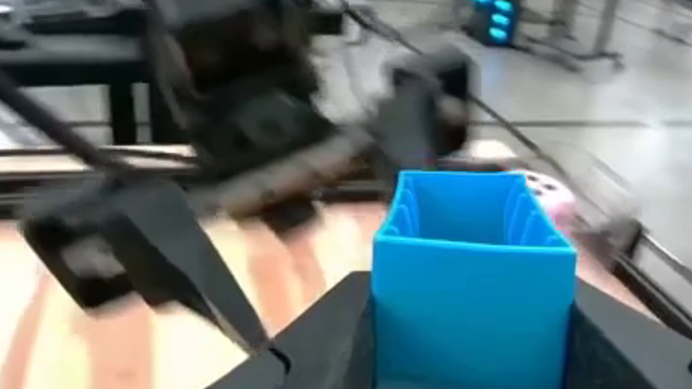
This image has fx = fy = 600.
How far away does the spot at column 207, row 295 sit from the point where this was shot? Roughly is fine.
roughly 0.2 meters
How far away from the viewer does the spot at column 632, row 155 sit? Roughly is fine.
roughly 3.4 meters
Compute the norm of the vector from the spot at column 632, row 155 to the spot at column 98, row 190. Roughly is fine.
roughly 3.7 meters
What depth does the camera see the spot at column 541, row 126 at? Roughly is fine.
roughly 3.7 meters
